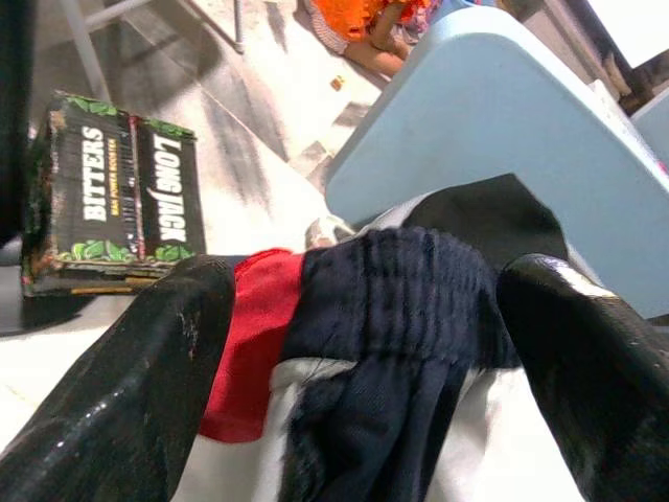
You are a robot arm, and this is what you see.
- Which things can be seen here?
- A piece of multicoloured fabric, a dark printed box, a pale blue plastic object, metal legs, part of a person in orange, and the black gripper fingers.
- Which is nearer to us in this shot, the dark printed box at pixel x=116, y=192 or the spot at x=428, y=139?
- the spot at x=428, y=139
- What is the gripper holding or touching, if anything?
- A dark blue, red and white fabric item
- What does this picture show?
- A dark blue, red and white piece of fabric sits between two black gripper fingers, with a dark printed box and a pale blue plastic object nearby.
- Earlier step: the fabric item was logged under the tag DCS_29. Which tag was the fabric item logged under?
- DCS_29
